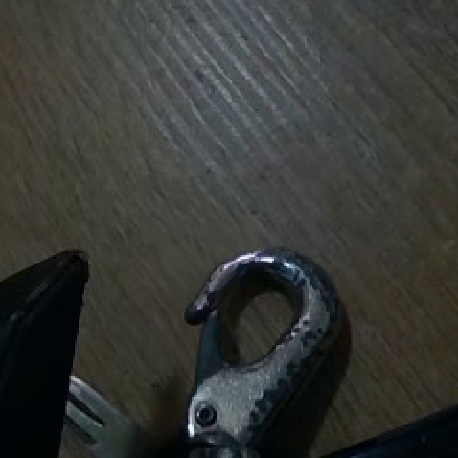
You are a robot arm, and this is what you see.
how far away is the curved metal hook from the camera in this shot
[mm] ~127 mm.
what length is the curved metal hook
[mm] ~37 mm.
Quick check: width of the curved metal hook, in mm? ~25 mm.
